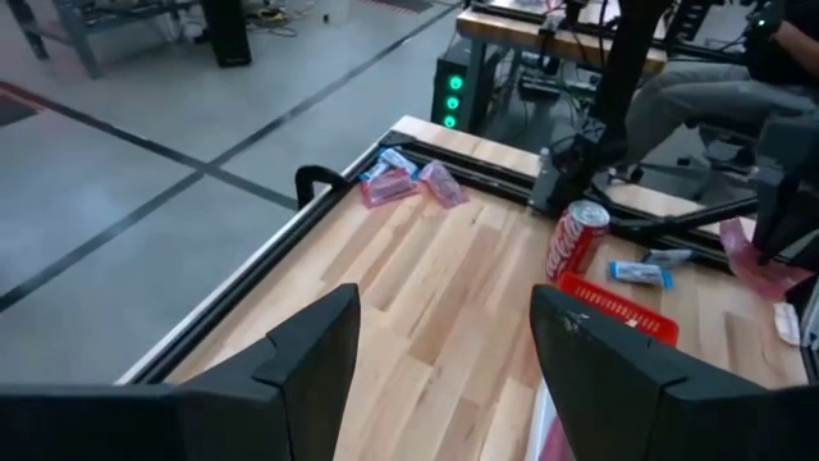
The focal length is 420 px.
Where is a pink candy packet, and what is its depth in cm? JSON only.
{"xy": [444, 187], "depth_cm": 77.5}
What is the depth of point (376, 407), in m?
0.478
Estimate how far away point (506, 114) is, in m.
2.690
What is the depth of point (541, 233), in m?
0.717
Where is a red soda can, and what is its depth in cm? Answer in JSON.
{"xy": [581, 229], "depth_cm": 55.4}
